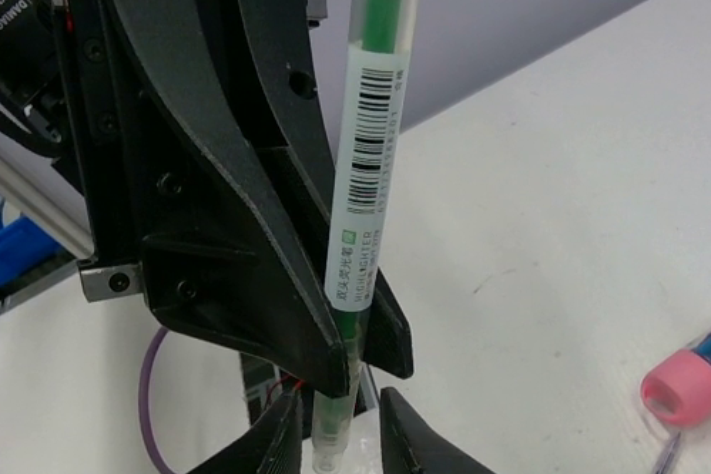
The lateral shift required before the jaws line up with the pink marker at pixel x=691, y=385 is 21.7 centimeters right.
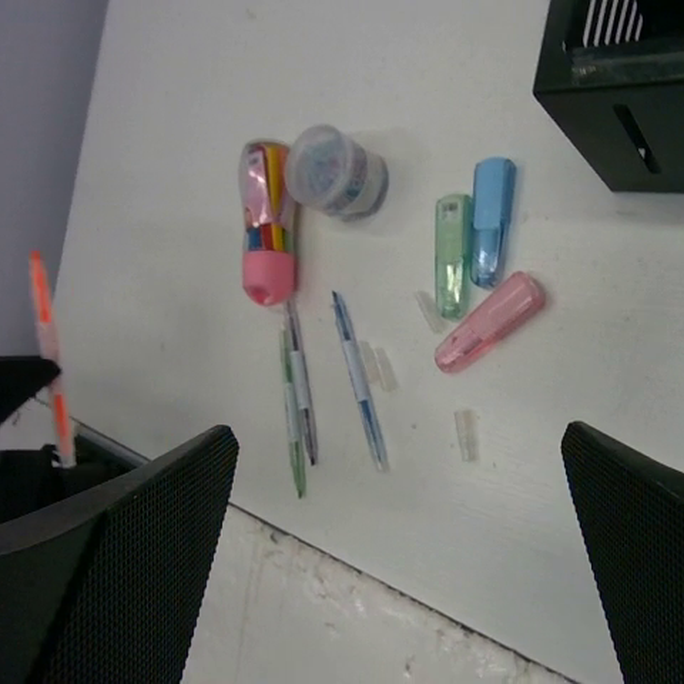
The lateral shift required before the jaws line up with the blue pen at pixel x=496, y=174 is 6.1 centimeters right.
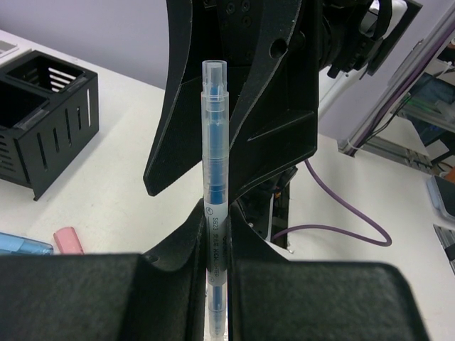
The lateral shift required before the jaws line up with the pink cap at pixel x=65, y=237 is 22.2 centimeters left.
